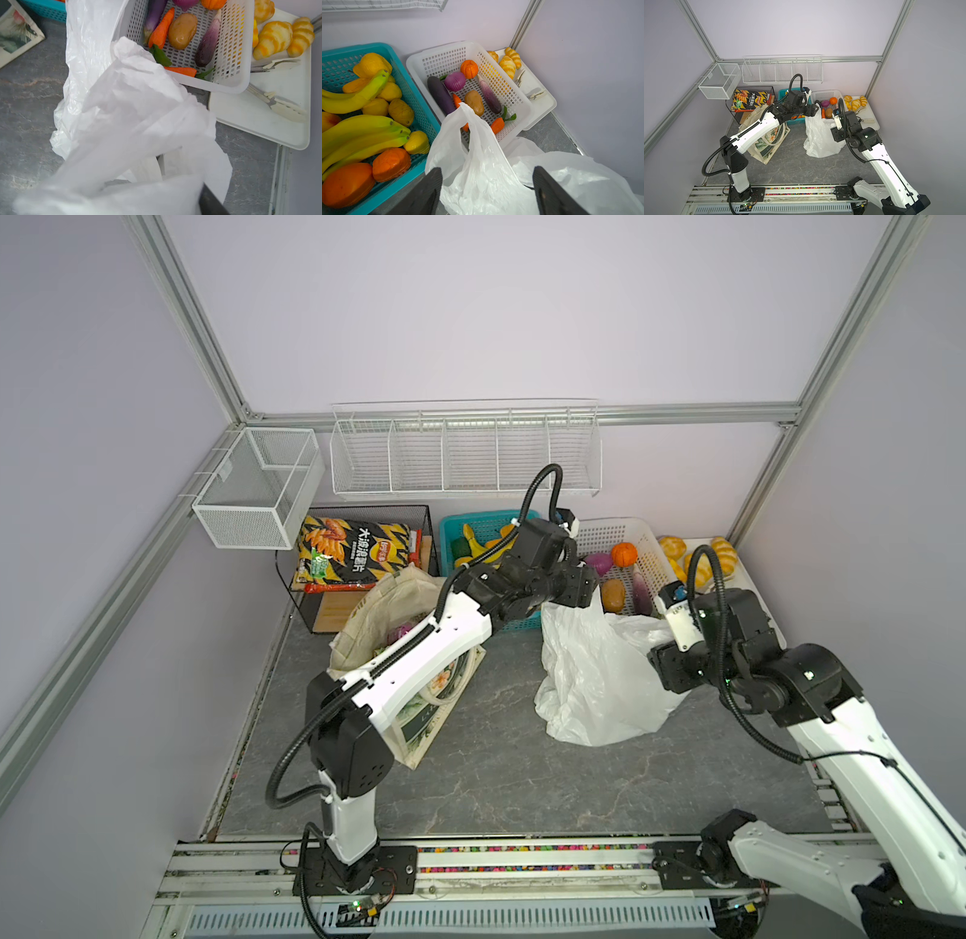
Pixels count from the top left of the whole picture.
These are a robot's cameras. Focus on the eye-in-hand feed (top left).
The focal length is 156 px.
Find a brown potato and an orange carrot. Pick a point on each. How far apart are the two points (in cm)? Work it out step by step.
Brown potato: pixel (182, 30), depth ≈ 36.7 cm
Orange carrot: pixel (160, 29), depth ≈ 38.1 cm
Offset in the image plane ≈ 5.1 cm
Depth offset = 38.1 - 36.7 = 1.4 cm
Distance = √(offset in the image plane² + depth offset²) = √(5.1² + 1.4²) = 5.3 cm
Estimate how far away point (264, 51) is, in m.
0.419
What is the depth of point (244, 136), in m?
0.386
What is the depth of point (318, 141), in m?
0.379
